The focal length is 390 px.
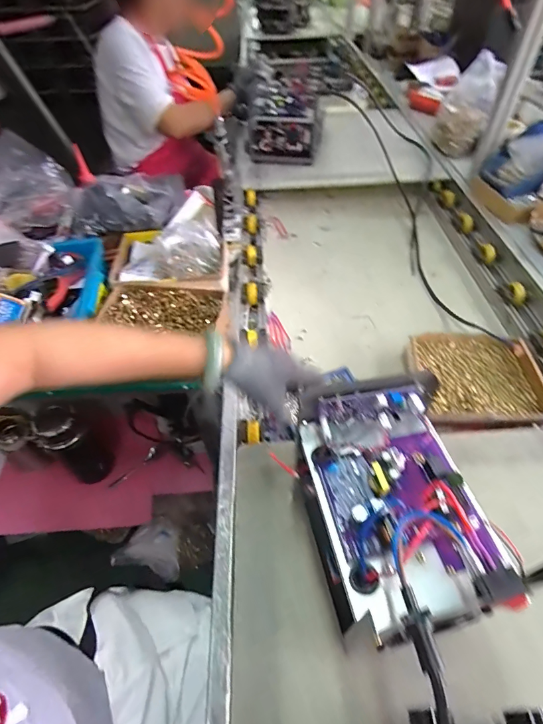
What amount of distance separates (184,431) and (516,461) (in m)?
0.674

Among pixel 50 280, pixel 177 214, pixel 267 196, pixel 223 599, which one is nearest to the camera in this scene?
pixel 223 599

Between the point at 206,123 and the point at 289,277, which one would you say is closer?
the point at 289,277

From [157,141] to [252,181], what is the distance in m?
0.366

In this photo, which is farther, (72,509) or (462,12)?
(462,12)

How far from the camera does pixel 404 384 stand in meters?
0.402

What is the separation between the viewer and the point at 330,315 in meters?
0.867

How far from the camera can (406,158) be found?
1.190 m

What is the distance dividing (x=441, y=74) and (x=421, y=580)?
1.776m

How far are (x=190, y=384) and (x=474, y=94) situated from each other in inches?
48.46

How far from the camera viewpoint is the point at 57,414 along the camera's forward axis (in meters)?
0.791

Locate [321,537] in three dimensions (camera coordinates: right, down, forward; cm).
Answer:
(5.7, 19.9, 44.1)

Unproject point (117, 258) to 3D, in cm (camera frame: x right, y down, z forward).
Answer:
(-31.8, -21.2, 79.7)

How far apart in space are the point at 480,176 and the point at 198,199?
28.99 inches

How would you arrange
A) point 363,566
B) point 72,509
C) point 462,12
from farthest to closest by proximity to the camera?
point 462,12, point 72,509, point 363,566

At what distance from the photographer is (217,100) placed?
3.669 feet

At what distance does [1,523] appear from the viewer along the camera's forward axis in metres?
0.941

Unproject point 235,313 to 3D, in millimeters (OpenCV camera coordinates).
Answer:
(-73, -100, 795)

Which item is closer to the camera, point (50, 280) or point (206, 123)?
point (50, 280)

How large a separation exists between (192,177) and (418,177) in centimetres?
73.5

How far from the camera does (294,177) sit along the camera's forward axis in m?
1.159

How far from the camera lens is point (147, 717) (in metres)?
0.403

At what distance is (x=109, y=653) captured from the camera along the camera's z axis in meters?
0.437
